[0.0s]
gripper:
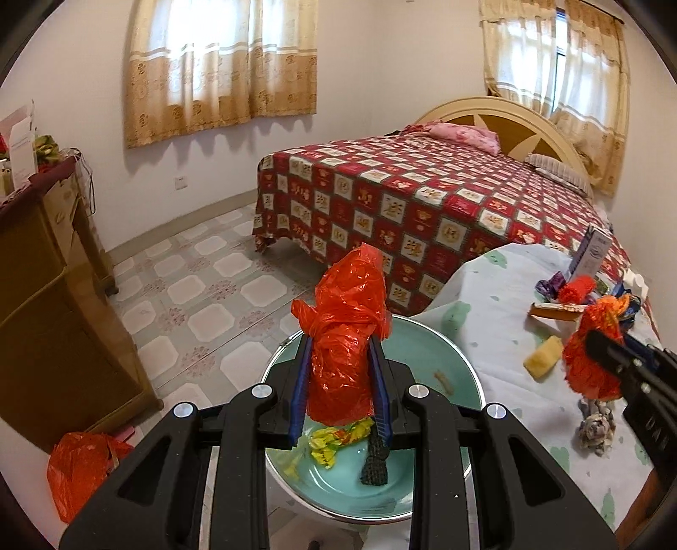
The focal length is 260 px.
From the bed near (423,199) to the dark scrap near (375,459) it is 0.628 metres.
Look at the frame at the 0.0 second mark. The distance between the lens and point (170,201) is 1.457 metres.
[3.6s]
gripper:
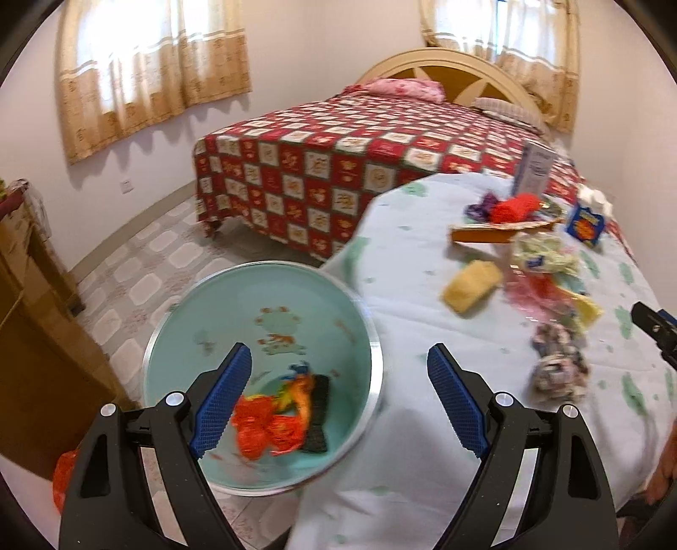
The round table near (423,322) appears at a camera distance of 0.208 metres.
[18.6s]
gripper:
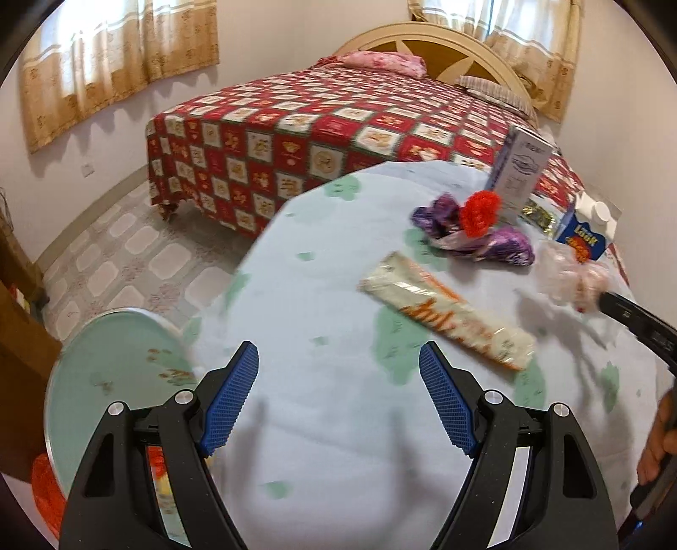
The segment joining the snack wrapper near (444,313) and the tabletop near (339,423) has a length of 0.108 metres.
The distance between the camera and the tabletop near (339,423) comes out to 0.139 metres.
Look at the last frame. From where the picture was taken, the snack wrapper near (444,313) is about 0.182 metres away.
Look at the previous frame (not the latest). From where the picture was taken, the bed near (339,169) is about 0.677 metres away.
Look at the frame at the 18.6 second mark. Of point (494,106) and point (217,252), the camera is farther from point (494,106).
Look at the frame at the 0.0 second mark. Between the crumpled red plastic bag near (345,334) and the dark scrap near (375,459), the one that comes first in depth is the crumpled red plastic bag.
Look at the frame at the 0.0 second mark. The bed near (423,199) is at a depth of 0.671 metres.
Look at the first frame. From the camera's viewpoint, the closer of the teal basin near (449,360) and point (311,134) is the teal basin near (449,360).
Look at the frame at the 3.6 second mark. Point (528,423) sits 0.053 metres from the camera.
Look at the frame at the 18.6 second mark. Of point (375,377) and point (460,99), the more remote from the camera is point (460,99).
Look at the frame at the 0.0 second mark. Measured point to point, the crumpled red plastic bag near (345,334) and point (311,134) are 2.426 metres apart.
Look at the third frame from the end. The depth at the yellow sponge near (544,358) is 0.212 metres.
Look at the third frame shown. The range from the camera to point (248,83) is 0.929 metres.
